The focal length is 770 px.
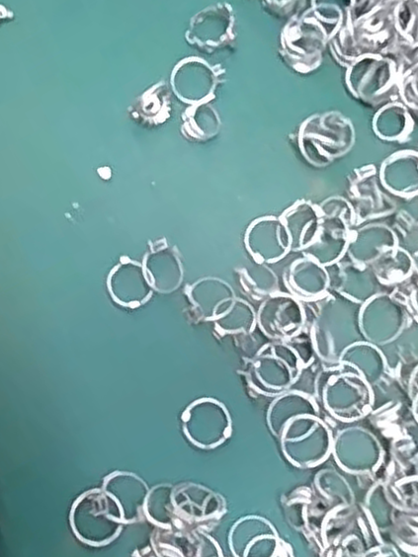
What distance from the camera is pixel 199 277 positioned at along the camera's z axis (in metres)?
0.332

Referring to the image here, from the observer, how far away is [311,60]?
1.194 feet

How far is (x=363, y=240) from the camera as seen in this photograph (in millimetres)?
350

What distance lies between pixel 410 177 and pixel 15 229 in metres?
0.180

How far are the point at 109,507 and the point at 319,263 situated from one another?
0.136m

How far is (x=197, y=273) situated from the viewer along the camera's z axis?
0.332 meters

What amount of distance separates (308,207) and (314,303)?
42 mm

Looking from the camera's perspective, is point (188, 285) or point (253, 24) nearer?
point (188, 285)

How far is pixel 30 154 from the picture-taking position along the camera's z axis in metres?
0.336

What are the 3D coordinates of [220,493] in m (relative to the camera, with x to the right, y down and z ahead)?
(0.004, 0.087, 0.314)

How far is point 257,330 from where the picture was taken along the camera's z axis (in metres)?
0.328

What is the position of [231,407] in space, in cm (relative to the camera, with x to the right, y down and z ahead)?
(0.9, 5.3, 32.1)

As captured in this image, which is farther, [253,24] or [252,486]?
[253,24]

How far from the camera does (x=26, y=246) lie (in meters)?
0.327

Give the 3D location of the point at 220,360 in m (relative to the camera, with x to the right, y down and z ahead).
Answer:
(0.004, 0.035, 0.323)

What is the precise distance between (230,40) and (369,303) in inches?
5.28

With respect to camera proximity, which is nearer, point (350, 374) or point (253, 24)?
point (350, 374)

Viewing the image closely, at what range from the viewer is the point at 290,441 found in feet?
1.051

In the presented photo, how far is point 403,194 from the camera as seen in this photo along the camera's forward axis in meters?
0.353

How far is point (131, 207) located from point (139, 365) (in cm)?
7.0

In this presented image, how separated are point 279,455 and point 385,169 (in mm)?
137
